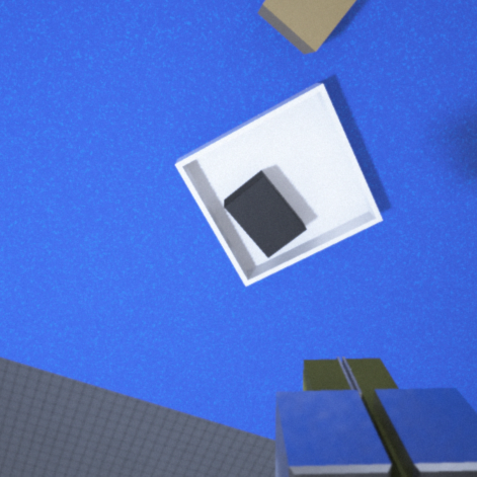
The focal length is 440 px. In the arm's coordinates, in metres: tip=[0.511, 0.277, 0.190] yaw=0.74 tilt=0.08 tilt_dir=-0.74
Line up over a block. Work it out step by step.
Block: pixel (264, 214)
Spot straight below the gripper: (279, 224)
Error right in the image ≈ -0.010 m
Error up in the image ≈ 0.007 m
Image right, in the arm's axes = (cos(yaw), sin(yaw)) = (cos(0.74), sin(0.74)) = (0.738, 0.674)
Image up, in the arm's axes = (-sin(yaw), cos(yaw)) = (-0.674, 0.738)
Move = error right × image right + error up × image up = -0.010 × (0.738, 0.674) + 0.007 × (-0.674, 0.738) = (-0.012, -0.002) m
New position = tip + move = (0.511, 0.277) + (-0.012, -0.002) = (0.499, 0.275) m
Length of the move = √((-0.012)² + (-0.002)²) = 0.012 m
Lined up to begin with (within 0.02 m)? 0.012 < 0.02, so yes
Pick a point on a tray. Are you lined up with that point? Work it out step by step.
Tray: pixel (296, 169)
Spot straight below the gripper: (279, 224)
Error right in the image ≈ 0.013 m
Error up in the image ≈ 0.032 m
Image right, in the arm's axes = (cos(yaw), sin(yaw)) = (cos(0.74), sin(0.74)) = (0.738, 0.674)
Image up, in the arm's axes = (-sin(yaw), cos(yaw)) = (-0.674, 0.738)
Move = error right × image right + error up × image up = 0.013 × (0.738, 0.674) + 0.032 × (-0.674, 0.738) = (-0.012, 0.032) m
New position = tip + move = (0.511, 0.277) + (-0.012, 0.032) = (0.499, 0.309) m
Length of the move = √((-0.012)² + 0.032²) = 0.034 m
Lined up (within 0.02 m)? 0.034 ≥ 0.02, so no
